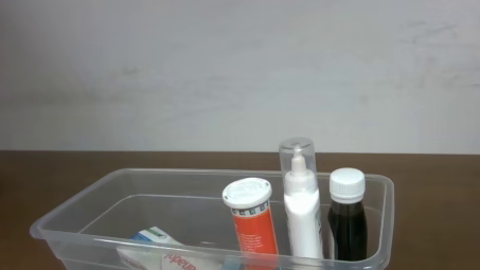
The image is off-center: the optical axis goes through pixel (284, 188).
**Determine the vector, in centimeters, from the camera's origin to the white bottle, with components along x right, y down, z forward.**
[1.6, 0.5, 30.0]

